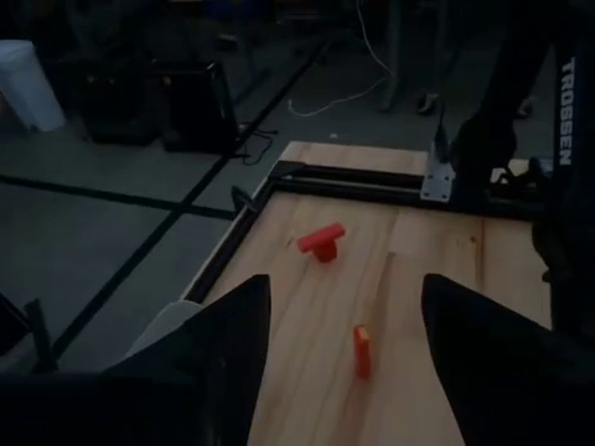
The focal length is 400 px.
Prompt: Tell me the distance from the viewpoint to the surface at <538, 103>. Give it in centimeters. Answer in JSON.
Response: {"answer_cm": 251.1}

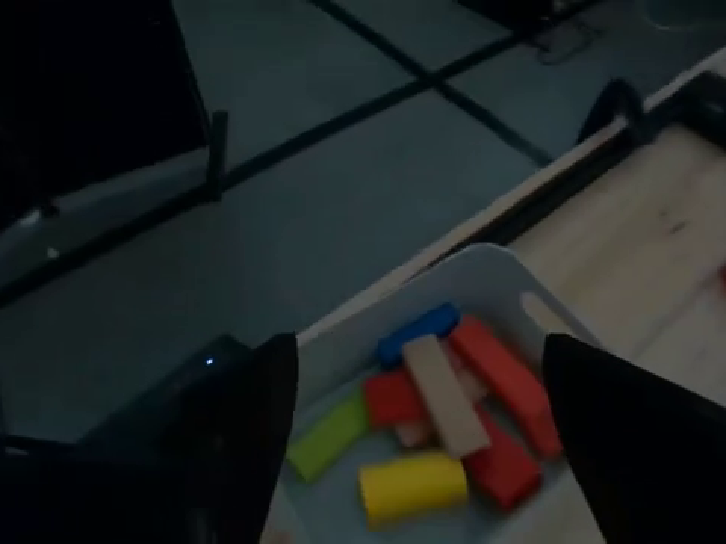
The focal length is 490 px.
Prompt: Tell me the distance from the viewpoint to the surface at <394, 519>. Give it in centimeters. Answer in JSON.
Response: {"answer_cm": 27.7}

